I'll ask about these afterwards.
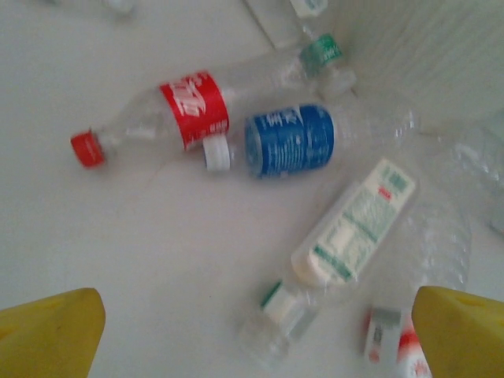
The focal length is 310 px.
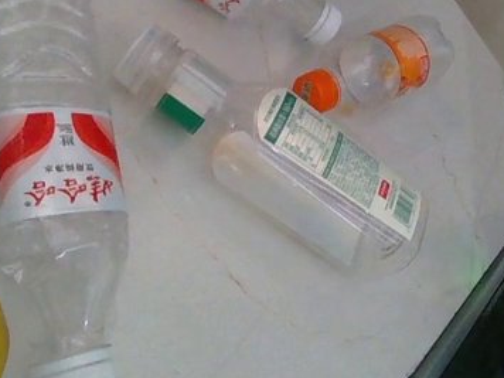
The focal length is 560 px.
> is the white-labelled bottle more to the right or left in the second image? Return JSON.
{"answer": "left"}
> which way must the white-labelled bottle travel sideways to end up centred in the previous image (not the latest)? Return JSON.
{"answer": "left"}
